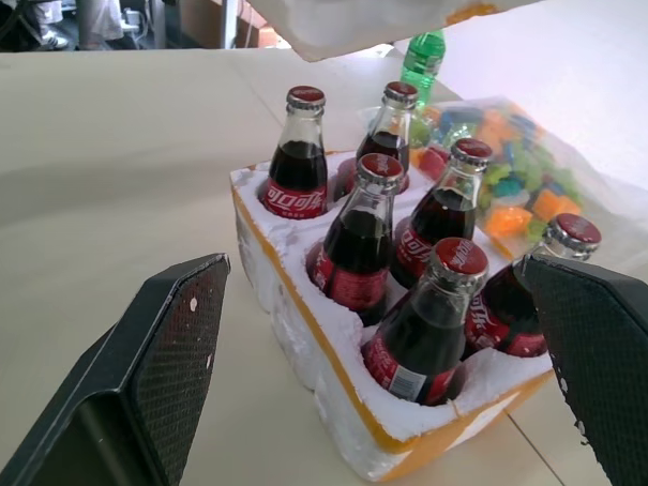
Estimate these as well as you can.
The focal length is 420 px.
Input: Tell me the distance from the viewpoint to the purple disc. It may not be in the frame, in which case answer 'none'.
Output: none
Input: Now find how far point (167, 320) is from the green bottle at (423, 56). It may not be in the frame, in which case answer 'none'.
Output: 67.6 centimetres.
